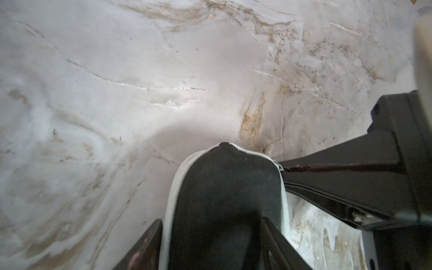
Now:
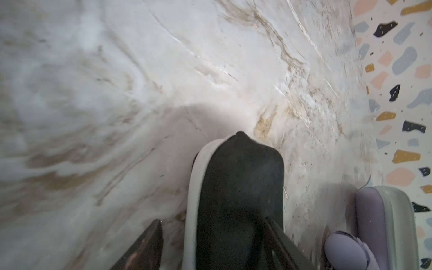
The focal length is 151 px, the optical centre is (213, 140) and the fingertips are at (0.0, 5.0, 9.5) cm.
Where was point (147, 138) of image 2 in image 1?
[121, 193]
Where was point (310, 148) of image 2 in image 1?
[328, 120]
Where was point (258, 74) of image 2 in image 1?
[229, 68]
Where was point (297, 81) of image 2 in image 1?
[287, 48]
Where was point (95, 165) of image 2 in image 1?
[80, 236]
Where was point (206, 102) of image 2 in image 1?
[173, 130]
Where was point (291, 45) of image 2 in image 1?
[266, 9]
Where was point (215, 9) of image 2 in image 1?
[157, 27]
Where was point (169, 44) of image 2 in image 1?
[117, 93]
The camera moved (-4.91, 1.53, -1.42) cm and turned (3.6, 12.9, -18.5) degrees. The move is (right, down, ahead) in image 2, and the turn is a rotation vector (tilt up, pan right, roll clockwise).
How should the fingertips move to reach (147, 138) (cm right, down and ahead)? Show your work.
Same point in image 1: (121, 193)
Lens distortion: small
With the camera's turn undone = (121, 193) rotated by (-3.6, -12.9, 18.5) degrees = (46, 170)
Disparity in x = 46 − 147 = -101 px
Pixels from centre = 46 − 213 = -167 px
Depth = (focal length × move right − pixels from centre × move ahead) ÷ disparity = (151 × (-4.91) − (-167) × (-1.42)) ÷ (-101) = (-741.41 − 237.14) ÷ (-101) = -978.55 ÷ (-101) = 9.7 cm
Right of the camera = (x − centre x) × depth ÷ focal length = (147 − 213) × 9.7 ÷ 151 = -4.2 cm
Down from the camera = (y − centre y) × depth ÷ focal length = (138 − 140) × 9.7 ÷ 151 = -0.1 cm
Offset = (right, down, depth) − fingertips = (-4.2, -0.1, 9.7) − (0.0, 5.0, 9.5) = (-4.2, -5.1, 0.2) cm
Would the fingertips close on that exact spot? no
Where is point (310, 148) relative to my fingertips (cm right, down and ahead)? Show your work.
Same point in image 1: (328, 120)
Lens distortion: small
With the camera's turn undone = (328, 120) rotated by (-3.6, -12.9, 18.5) degrees = (281, 159)
Disparity in x = 281 − 310 = -29 px
Pixels from centre = 281 − 213 = 68 px
Depth = (focal length × move right − pixels from centre × move ahead) ÷ disparity = (151 × (-4.91) − 68 × (-1.42)) ÷ (-29) = (-741.41 − (-96.56)) ÷ (-29) = -644.85 ÷ (-29) = 22.2 cm
Right of the camera = (x − centre x) × depth ÷ focal length = (310 − 213) × 22.2 ÷ 151 = 14.3 cm
Down from the camera = (y − centre y) × depth ÷ focal length = (148 − 140) × 22.2 ÷ 151 = 1.2 cm
Offset = (right, down, depth) − fingertips = (14.3, 1.2, 22.2) − (0.0, 5.0, 9.5) = (14.3, -3.8, 12.7) cm
Would the fingertips close on that exact spot? no
